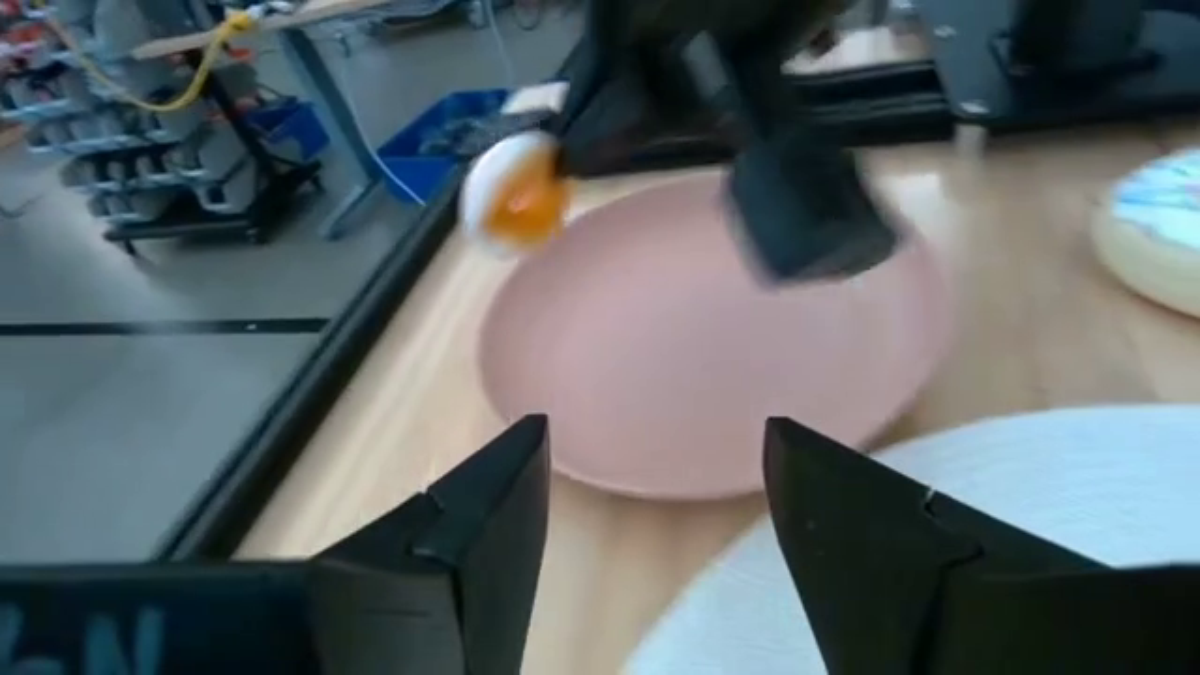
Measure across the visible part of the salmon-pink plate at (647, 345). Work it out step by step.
Physical size ≈ 19.3 cm
Opposite edges: (508, 419), (925, 246)
Size in the image = √((925 - 508)² + (419 - 246)²) = 451 px
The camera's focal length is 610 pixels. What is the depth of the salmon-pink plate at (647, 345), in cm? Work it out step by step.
Distance from the camera = focal length · physical size / size in the image = 610 · 19.3 / 451 = 26.1 cm
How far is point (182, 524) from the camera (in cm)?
24.6
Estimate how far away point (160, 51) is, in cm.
197.2
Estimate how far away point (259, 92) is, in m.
2.649
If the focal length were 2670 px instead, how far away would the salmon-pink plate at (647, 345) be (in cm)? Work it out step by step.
Distance from the camera = focal length · physical size / size in the image = 2670 · 19.3 / 451 = 114.3 cm
